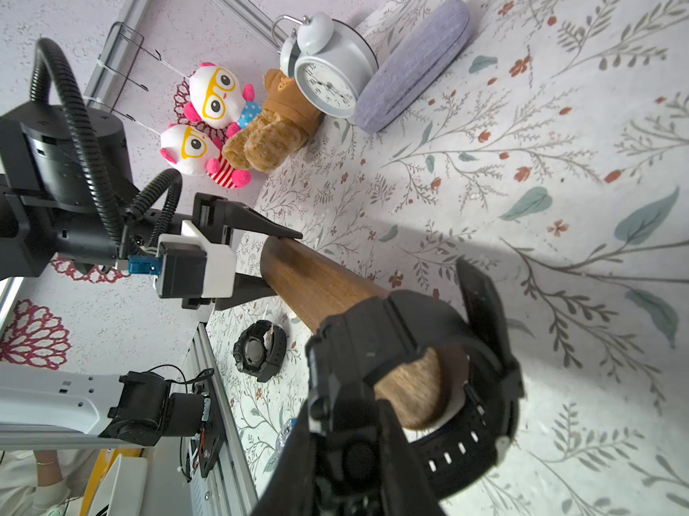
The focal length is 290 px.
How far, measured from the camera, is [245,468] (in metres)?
0.382

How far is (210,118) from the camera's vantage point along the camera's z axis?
65.8cm

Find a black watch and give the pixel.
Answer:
(406, 340)

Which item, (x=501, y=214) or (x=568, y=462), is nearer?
(x=568, y=462)

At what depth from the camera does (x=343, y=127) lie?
0.474 meters

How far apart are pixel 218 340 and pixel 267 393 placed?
0.285 m

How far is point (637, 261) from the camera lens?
147mm

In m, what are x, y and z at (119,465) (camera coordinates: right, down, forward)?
(-0.527, 0.454, 0.687)

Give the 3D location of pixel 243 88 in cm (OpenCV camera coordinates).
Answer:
(-24.3, -38.1, 69.0)

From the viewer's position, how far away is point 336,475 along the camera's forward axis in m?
0.072

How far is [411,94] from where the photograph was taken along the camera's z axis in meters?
0.329

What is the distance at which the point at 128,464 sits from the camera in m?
0.705

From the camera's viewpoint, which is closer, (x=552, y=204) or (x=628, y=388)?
(x=628, y=388)

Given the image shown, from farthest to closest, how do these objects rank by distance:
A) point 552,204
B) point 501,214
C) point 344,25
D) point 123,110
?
point 123,110 > point 344,25 > point 501,214 > point 552,204

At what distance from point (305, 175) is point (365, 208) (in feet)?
0.763

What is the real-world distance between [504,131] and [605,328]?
0.155m

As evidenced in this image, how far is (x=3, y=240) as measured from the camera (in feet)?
0.686
